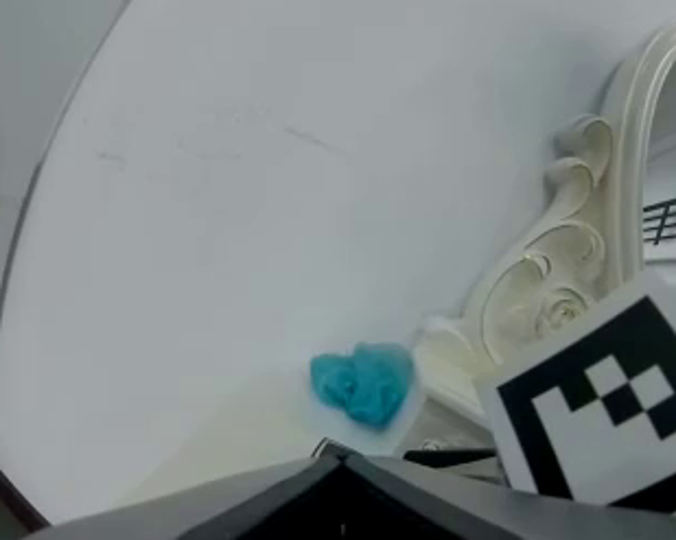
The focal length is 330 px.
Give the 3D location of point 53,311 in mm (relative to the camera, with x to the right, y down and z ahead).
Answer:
(-459, 57, 438)

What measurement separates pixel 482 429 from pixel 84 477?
62.4 centimetres

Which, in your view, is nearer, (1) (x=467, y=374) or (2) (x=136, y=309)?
(1) (x=467, y=374)

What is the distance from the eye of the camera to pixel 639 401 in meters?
0.060

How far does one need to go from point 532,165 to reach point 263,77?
14.03 inches

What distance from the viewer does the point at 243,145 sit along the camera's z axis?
0.406 meters

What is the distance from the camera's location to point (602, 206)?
0.304 m

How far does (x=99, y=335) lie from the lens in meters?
0.423

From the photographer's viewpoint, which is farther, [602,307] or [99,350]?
[99,350]

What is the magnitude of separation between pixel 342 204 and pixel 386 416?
23.8cm

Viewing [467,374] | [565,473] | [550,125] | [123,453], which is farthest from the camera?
[123,453]

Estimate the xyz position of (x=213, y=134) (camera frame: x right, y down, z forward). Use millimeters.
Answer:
(-163, -181, 412)

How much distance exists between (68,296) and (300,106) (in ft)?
1.453

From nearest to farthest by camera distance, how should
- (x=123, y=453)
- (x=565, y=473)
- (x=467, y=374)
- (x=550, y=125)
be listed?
1. (x=565, y=473)
2. (x=467, y=374)
3. (x=550, y=125)
4. (x=123, y=453)

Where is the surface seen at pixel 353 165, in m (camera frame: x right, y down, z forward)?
(0.018, -0.125, 0.387)

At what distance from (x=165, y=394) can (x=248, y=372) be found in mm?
133

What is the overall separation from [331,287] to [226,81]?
31.5cm

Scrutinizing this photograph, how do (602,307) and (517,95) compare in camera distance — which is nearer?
(602,307)

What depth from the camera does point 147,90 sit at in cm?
43.1

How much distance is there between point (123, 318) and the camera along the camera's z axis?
41.8 centimetres

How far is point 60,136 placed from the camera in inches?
17.81

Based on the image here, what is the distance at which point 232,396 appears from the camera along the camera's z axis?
385 millimetres

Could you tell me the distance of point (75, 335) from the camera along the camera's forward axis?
429 mm
